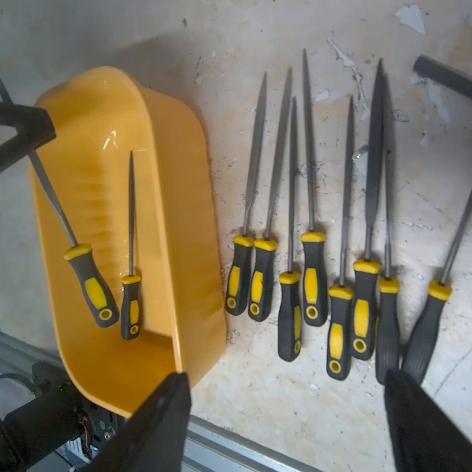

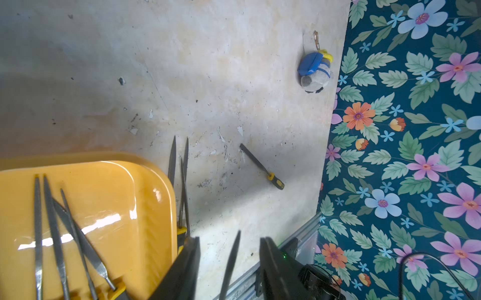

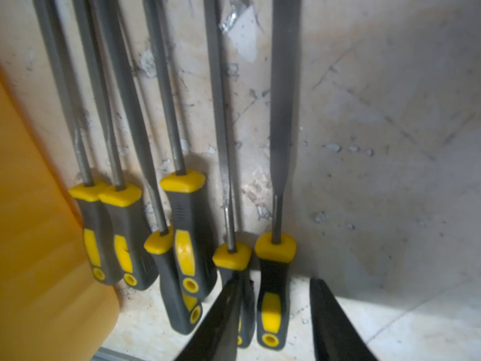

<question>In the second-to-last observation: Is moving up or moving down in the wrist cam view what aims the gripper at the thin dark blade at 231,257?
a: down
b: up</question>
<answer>a</answer>
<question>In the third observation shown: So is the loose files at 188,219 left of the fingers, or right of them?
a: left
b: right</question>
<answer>a</answer>
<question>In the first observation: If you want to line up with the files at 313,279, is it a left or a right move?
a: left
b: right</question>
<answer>b</answer>
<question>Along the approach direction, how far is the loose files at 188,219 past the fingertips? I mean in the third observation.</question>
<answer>0.7 centimeters</answer>
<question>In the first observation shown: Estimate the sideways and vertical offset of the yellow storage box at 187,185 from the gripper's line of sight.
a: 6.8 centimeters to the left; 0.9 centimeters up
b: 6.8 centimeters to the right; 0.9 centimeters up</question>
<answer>a</answer>
